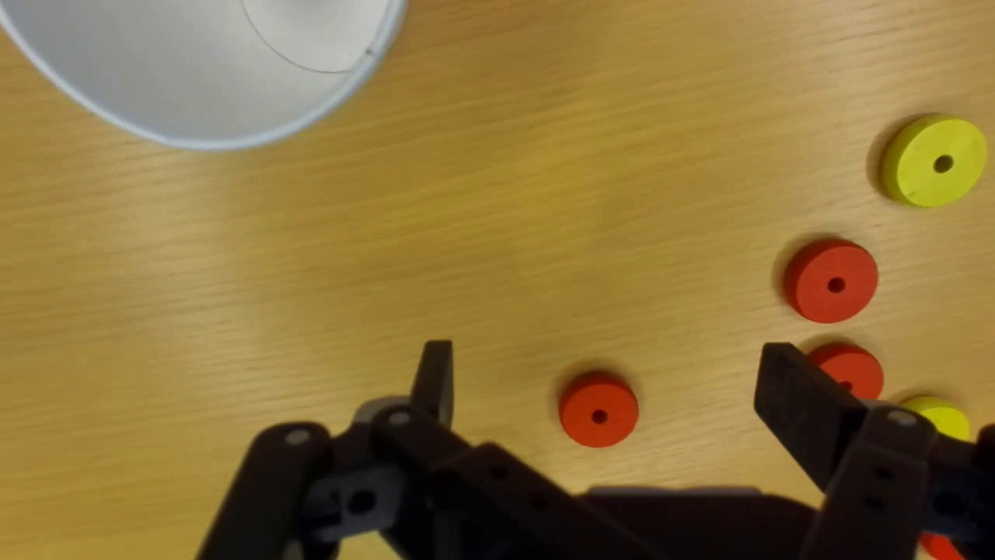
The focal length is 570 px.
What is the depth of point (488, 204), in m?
0.240
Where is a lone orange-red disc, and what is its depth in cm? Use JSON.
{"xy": [598, 412], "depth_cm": 27.1}
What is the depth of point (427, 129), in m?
0.228
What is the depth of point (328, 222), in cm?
24.1
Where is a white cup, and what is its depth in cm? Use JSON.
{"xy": [194, 117], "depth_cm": 13.6}
